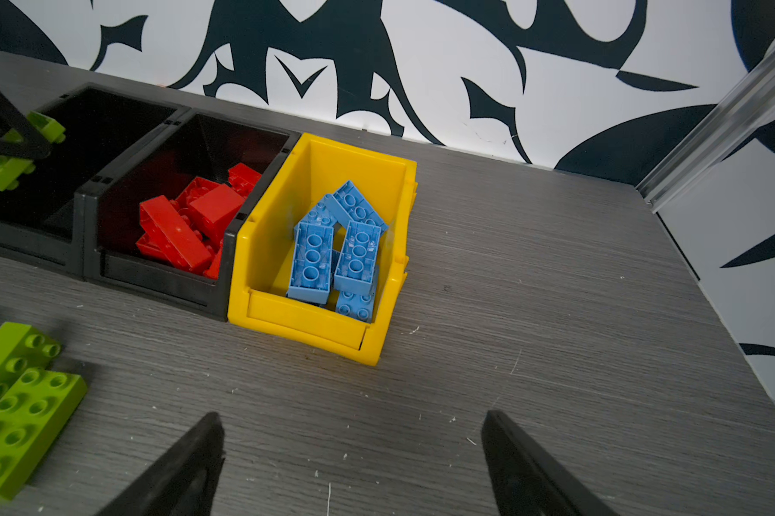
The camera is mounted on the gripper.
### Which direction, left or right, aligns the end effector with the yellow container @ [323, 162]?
left

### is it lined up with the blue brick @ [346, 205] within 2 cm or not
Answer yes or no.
yes

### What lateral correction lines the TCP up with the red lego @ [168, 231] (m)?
0.149 m left

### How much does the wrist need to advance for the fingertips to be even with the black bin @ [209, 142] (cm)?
around 28.1 cm

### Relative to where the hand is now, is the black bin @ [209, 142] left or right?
left

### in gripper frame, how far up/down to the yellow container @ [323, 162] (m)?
0.038 m up

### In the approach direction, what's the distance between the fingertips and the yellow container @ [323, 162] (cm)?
around 24.9 cm

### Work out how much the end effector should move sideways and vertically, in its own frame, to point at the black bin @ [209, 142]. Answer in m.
0.159 m left, then 0.053 m up

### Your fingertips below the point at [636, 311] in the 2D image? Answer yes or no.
yes

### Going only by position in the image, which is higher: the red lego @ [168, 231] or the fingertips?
the red lego @ [168, 231]

